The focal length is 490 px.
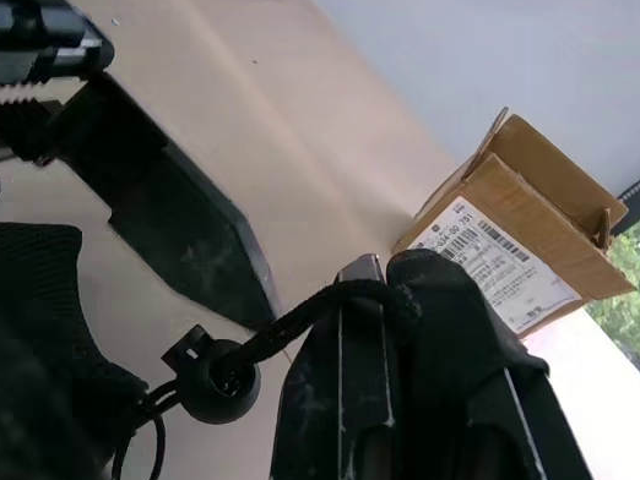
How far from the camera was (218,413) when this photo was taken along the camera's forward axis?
113 millimetres

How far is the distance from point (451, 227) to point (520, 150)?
9.6 cm

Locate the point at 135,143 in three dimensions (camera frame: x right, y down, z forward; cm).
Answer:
(-4.9, -2.6, 13.1)

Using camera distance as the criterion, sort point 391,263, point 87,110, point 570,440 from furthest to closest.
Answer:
1. point 87,110
2. point 391,263
3. point 570,440

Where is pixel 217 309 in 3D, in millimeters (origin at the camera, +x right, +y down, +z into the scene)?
(-26, 18, 125)

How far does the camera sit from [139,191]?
0.132 meters

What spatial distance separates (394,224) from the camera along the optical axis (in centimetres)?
40.5

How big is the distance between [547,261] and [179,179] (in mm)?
265

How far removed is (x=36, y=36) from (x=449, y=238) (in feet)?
0.917

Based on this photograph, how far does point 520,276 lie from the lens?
32.5 cm

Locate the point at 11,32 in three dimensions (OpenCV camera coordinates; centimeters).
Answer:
(-5.9, -4.0, 9.6)

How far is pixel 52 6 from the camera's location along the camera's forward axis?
0.103 meters

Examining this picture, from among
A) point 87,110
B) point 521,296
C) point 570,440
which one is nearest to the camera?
point 570,440

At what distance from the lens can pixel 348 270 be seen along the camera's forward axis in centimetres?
9.1

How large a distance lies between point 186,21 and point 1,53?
0.371 m

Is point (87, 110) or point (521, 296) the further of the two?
point (521, 296)

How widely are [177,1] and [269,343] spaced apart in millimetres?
437

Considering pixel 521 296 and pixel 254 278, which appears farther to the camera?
pixel 521 296

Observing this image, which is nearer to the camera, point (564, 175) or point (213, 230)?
point (213, 230)

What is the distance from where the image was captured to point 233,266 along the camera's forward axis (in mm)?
120

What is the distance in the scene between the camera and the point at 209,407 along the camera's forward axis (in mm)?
111

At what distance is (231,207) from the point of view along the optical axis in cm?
12.5

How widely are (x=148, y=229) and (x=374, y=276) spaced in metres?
0.071
